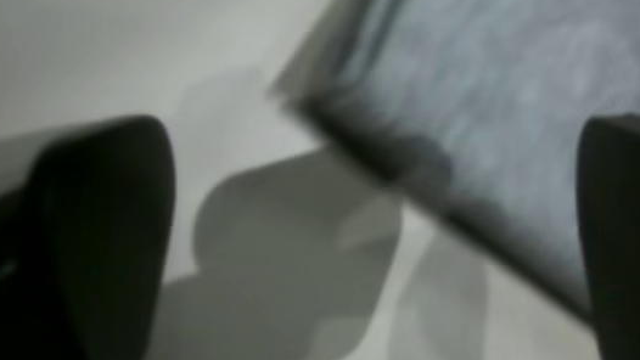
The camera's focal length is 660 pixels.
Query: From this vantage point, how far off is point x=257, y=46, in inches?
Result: approximately 5.2 inches
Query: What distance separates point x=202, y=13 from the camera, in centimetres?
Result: approximately 12.8 centimetres
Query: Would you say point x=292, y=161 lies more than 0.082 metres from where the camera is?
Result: yes
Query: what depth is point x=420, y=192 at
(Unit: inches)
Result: approximately 5.8 inches
